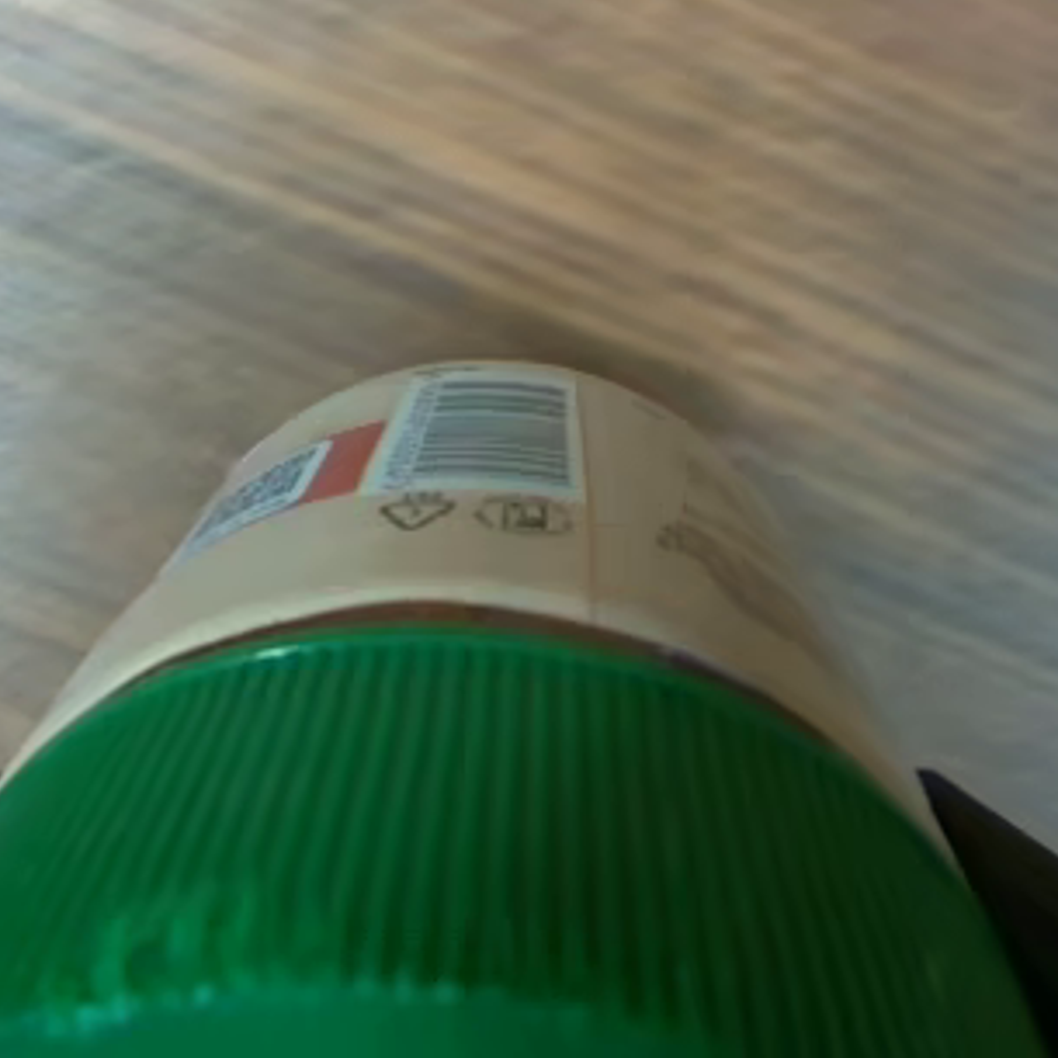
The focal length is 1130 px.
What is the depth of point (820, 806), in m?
0.064
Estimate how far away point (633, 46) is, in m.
0.121
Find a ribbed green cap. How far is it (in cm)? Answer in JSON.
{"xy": [400, 837], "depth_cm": 5.5}
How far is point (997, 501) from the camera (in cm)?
13.4
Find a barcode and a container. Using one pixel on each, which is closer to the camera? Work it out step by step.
Barcode: pixel (483, 435), depth ~ 10.2 cm
Container: pixel (452, 796), depth ~ 5.8 cm
Comparison: 5.8 < 10.2
Closer: container
